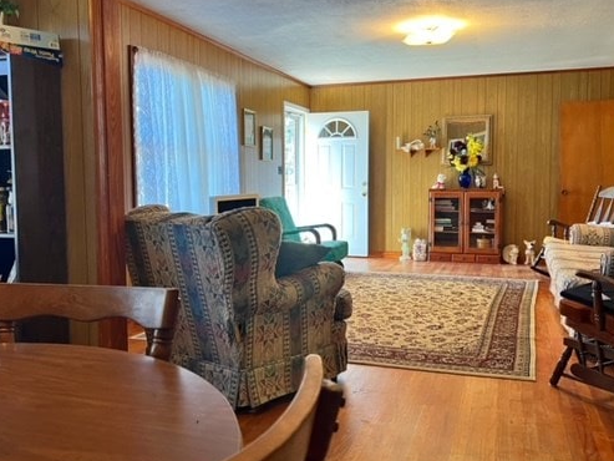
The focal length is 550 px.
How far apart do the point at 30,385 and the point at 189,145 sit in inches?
145

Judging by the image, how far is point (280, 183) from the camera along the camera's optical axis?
21.7 ft

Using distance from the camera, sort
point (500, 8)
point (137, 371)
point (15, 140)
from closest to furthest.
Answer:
point (137, 371), point (15, 140), point (500, 8)

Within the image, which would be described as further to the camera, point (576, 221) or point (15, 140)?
point (576, 221)

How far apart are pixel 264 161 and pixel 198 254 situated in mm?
3799

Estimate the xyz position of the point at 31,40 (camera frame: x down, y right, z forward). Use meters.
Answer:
(-0.83, -1.20, 2.39)

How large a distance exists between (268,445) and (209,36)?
4.85 metres

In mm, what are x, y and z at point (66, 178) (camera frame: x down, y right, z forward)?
(-239, -1104, 2546)

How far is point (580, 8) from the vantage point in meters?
4.04

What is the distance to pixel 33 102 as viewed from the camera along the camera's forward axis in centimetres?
238

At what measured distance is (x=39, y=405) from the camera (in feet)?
3.13

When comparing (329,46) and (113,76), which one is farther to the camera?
(329,46)

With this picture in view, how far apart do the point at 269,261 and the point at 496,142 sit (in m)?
5.32

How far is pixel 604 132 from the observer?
246 inches

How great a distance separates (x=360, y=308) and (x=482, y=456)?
2.38m

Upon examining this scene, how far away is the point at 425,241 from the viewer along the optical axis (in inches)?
285

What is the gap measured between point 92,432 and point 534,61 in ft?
20.8

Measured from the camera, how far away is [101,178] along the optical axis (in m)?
2.48

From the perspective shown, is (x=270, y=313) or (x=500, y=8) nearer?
(x=270, y=313)

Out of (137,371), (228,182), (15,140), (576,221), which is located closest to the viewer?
(137,371)

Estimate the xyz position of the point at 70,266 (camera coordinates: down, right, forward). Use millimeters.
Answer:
(163, -1096, 2579)

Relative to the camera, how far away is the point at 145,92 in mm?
4040

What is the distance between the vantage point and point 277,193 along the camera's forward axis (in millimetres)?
6524
